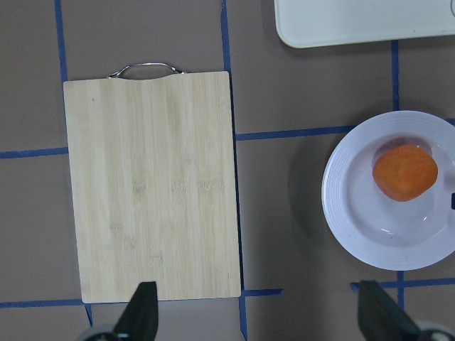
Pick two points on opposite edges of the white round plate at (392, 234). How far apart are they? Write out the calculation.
Physical size ≈ 21.7 cm
Edge pixels: (388, 113), (388, 268)
Size in pixels = 268 − 113 = 155 px
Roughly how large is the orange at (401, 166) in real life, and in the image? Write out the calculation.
Physical size ≈ 6.7 cm
Edge pixels: (389, 150), (421, 193)
Size in pixels = √((421 − 389)² + (193 − 150)²) = 54 px
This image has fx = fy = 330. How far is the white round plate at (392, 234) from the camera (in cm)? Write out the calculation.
Distance from the camera = focal length × physical size / size in pixels = 330 × 21.7 / 155 = 46.2 cm
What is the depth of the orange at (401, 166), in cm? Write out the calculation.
Distance from the camera = focal length × physical size / size in pixels = 330 × 6.7 / 54 = 40.9 cm
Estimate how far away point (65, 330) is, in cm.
51.6
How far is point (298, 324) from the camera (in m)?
0.506
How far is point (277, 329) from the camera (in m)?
0.507
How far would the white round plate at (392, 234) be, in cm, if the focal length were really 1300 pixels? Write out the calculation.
Distance from the camera = focal length × physical size / size in pixels = 1300 × 21.7 / 155 = 182.0 cm
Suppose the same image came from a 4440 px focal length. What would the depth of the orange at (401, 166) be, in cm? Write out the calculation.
Distance from the camera = focal length × physical size / size in pixels = 4440 × 6.7 / 54 = 550.9 cm
